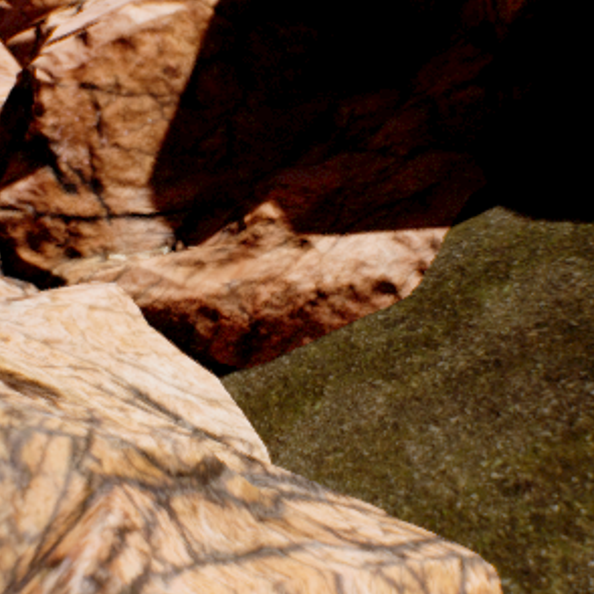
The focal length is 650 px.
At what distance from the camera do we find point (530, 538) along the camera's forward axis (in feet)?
25.7

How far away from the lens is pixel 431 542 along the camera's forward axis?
7.48m

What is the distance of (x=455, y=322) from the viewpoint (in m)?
9.90

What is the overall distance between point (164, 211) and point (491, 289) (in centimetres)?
676

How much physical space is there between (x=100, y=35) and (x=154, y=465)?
11.3 meters

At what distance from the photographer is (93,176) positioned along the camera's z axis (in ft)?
42.7

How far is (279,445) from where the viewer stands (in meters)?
9.58

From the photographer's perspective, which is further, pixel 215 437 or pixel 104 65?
pixel 104 65

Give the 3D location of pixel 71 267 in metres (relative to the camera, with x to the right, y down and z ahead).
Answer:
(-4.54, -0.61, 12.42)

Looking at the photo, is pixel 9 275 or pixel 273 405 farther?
pixel 9 275

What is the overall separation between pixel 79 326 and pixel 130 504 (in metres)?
5.55

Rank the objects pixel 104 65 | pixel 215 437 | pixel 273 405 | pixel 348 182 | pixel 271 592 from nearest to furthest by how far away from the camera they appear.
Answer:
pixel 271 592, pixel 215 437, pixel 273 405, pixel 348 182, pixel 104 65

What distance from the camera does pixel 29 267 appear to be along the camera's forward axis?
12474mm

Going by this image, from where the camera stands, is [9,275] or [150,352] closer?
[150,352]

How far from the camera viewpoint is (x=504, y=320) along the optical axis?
9591mm

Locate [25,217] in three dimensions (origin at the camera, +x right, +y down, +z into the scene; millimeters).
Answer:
(-5605, -1660, 12586)

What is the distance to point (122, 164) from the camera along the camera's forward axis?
522 inches

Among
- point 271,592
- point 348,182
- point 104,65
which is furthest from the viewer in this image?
point 104,65

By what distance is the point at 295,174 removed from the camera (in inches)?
487

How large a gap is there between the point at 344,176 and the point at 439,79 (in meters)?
3.10

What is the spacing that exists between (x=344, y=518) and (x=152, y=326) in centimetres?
520

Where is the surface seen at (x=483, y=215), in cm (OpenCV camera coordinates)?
(303, -141, 1115)

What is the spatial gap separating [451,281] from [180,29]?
28.0ft
